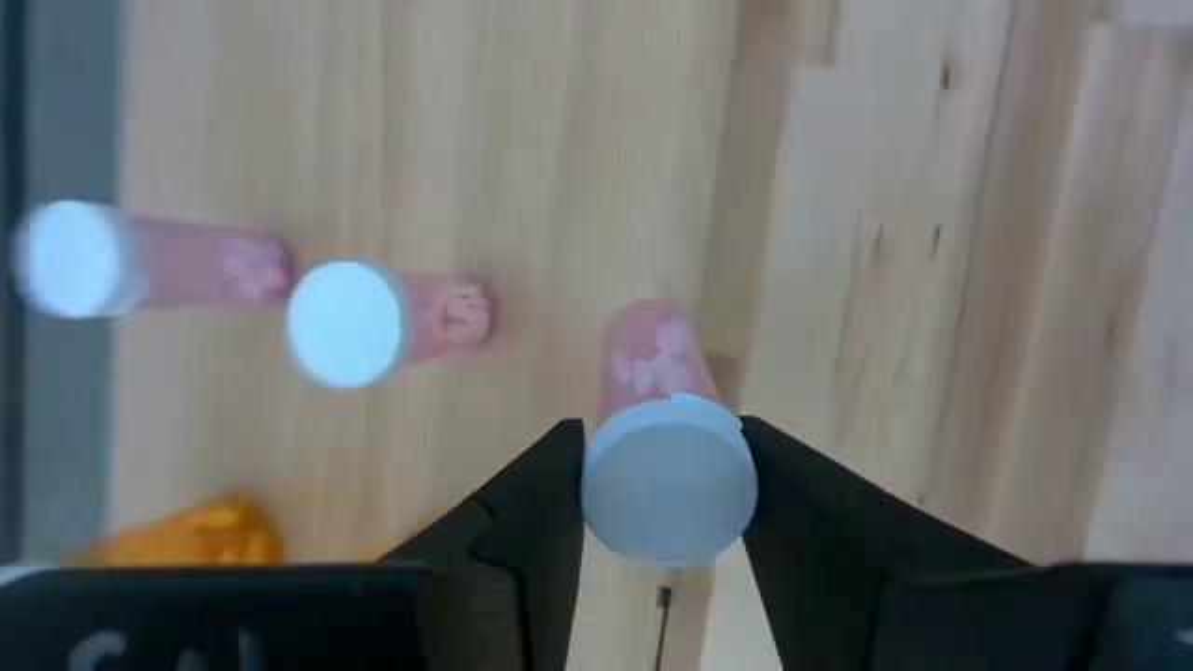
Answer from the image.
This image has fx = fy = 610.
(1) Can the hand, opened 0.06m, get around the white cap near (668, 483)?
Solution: yes
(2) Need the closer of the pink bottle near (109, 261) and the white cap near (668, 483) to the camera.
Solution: the white cap
